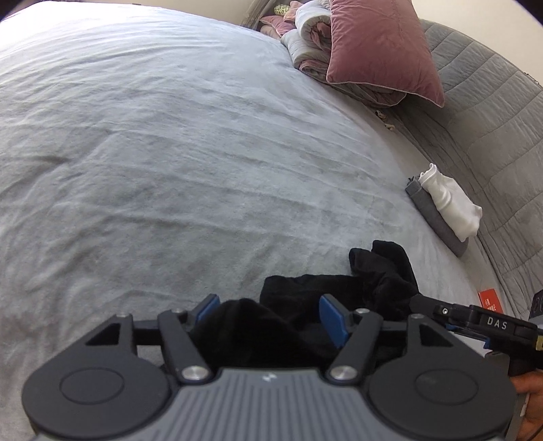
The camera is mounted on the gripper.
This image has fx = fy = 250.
nearest to cam (the surface at (173, 354)|the surface at (104, 154)):
the surface at (173, 354)
distance between the surface at (375, 100) and the surface at (173, 354):
107.6 cm
farther target (the surface at (375, 100), the surface at (273, 145)):
the surface at (375, 100)
distance the surface at (397, 177) to the surface at (86, 220):
57.5 cm
the surface at (397, 177) depth (from camera):
51.6 cm
Distance (the surface at (273, 145), the surface at (104, 154)):
22.5 cm
the surface at (86, 220) distance from viewpoint:
15.9 cm
